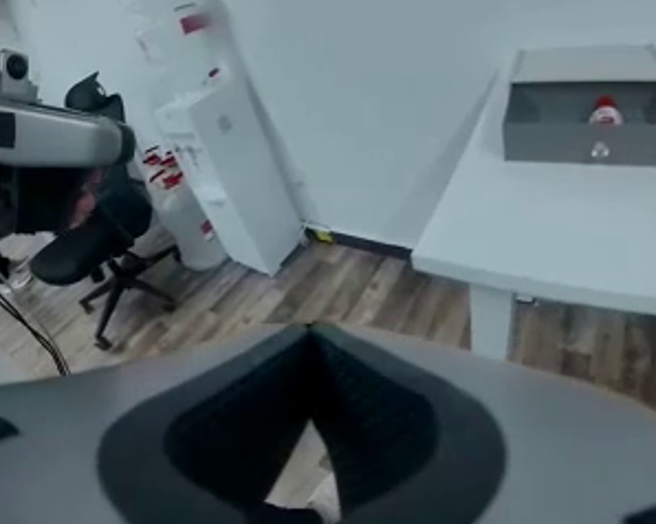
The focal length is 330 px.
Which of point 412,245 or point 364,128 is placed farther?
point 412,245

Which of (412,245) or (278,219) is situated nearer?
(412,245)

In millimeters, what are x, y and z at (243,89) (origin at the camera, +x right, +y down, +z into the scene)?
(-301, -593, 1028)

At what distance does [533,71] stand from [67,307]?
2.23 metres

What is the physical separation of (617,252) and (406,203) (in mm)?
852

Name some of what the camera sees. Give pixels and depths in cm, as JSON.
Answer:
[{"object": "small bottle", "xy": [604, 108], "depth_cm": 31.6}]

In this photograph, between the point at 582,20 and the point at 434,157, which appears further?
the point at 434,157

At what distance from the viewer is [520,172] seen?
0.37 m

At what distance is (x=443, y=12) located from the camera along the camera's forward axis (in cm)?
58.0

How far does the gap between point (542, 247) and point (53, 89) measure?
4.03m

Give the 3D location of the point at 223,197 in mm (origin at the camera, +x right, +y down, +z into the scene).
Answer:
(-376, -221, 1144)

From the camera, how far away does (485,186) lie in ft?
1.22

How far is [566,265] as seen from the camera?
0.27m

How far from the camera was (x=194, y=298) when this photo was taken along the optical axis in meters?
1.45

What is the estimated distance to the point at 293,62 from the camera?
2.909ft

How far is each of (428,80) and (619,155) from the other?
0.55 meters

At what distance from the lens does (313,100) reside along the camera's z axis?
37.81 inches

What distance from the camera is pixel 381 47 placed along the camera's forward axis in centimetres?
71.9
